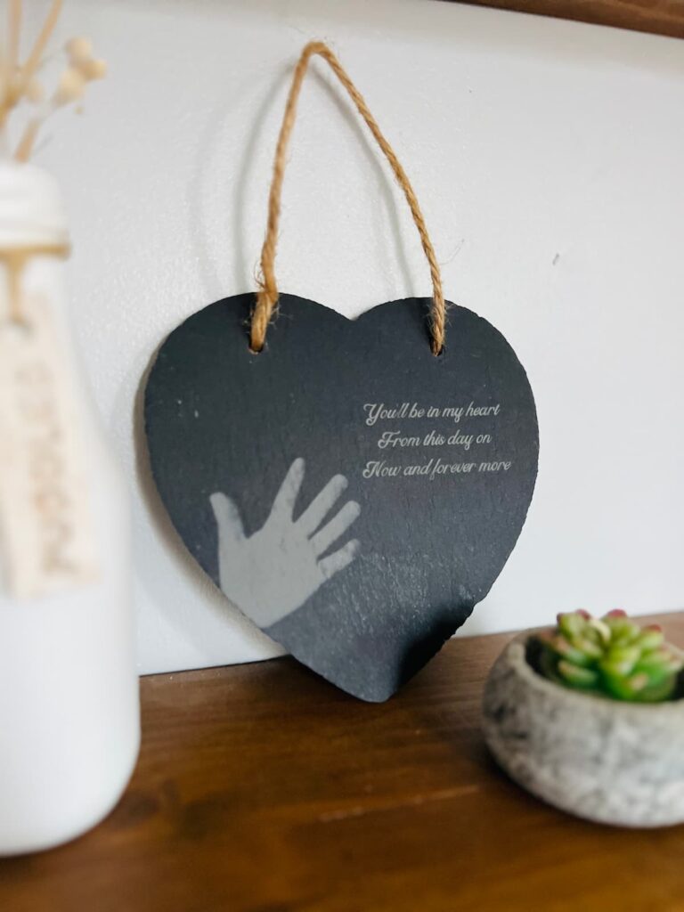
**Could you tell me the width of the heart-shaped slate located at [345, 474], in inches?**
6.1

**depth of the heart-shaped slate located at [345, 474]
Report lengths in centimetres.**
42.6

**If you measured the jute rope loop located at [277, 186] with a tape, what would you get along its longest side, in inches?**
4.8

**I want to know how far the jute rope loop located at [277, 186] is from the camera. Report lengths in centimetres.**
40.1

